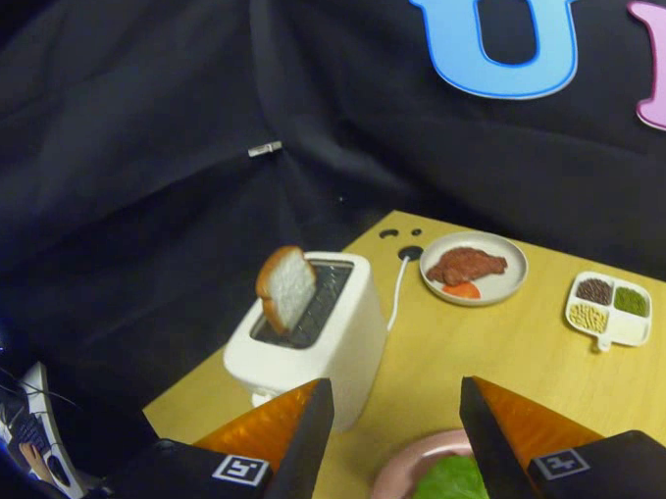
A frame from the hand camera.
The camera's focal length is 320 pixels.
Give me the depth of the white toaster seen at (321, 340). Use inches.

Approximately 12.0 inches.

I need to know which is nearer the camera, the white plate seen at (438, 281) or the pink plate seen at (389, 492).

The pink plate.

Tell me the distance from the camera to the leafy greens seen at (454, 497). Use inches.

Approximately 8.4 inches.

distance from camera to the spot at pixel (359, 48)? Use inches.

Approximately 24.1 inches.

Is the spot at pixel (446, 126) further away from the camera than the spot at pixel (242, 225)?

Nope.

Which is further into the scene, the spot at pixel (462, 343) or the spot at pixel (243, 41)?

The spot at pixel (243, 41).

